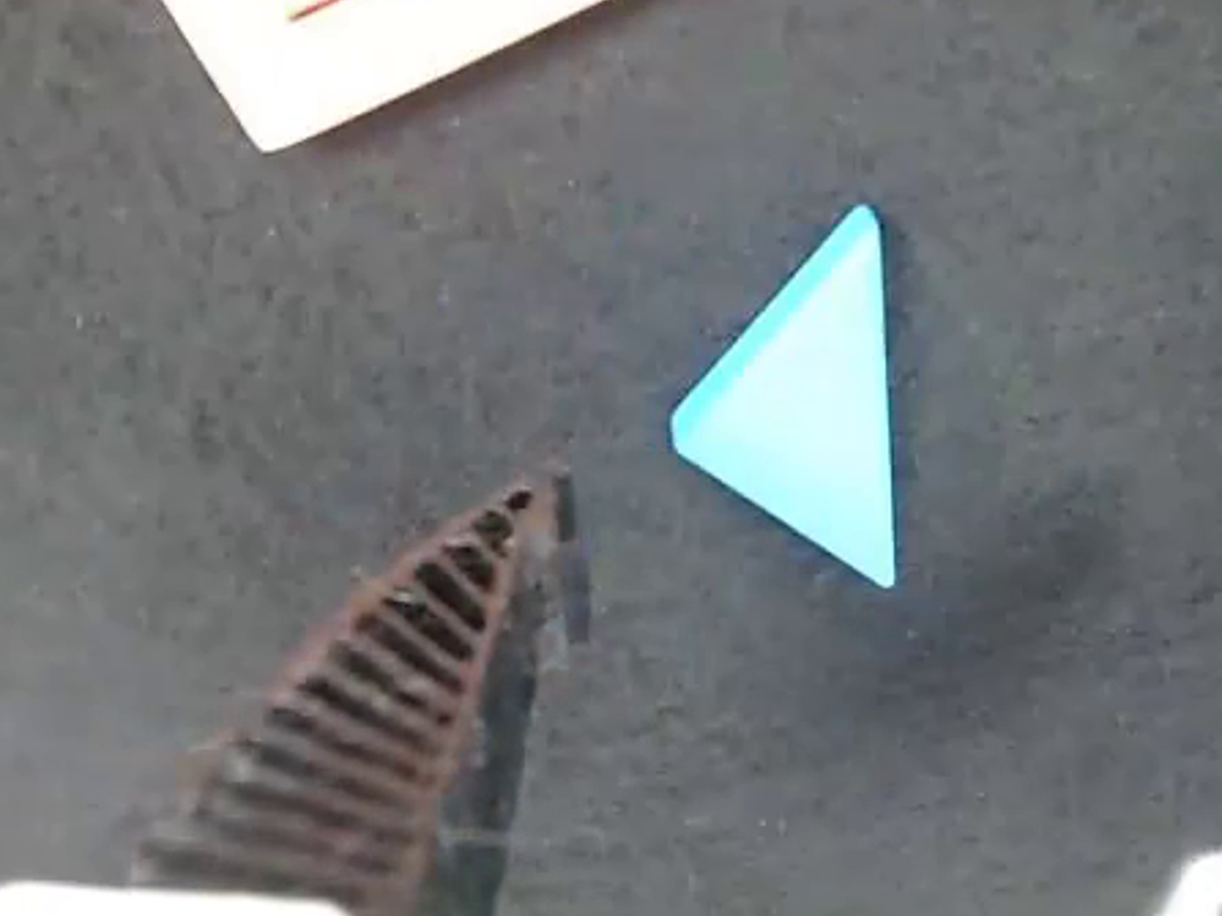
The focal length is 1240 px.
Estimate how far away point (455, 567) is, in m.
0.11
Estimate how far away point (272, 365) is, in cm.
15.0
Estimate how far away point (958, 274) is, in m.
0.14
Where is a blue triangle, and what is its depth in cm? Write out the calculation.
Location: (805, 408)
Opposite edges: (680, 403), (891, 395)
Apparent size = √((891 - 680)² + (403 - 395)²) = 211 px
Actual size ≈ 2.5 cm
Distance from the camera = focal length × actual size / apparent size = 1240 × 2.5 / 211 = 14.7 cm
